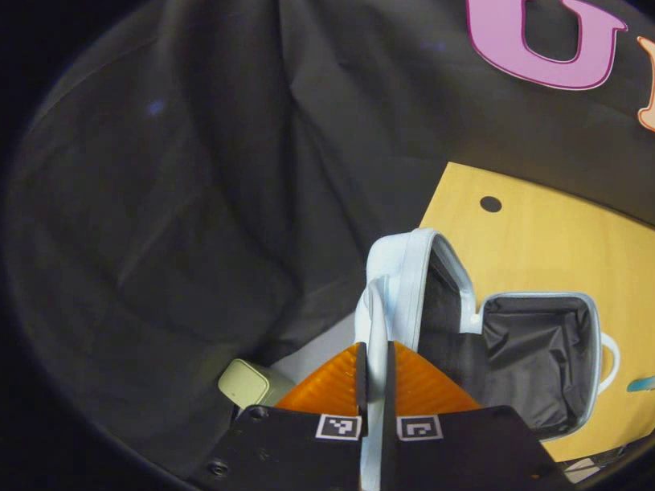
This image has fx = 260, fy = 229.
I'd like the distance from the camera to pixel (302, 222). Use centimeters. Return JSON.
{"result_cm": 83.4}
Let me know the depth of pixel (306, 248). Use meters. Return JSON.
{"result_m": 0.894}
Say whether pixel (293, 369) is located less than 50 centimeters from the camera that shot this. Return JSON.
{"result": false}
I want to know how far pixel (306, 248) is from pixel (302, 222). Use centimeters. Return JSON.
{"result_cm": 11.3}
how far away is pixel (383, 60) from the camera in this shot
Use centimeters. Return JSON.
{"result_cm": 42.5}
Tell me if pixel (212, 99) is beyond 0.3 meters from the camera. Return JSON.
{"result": true}
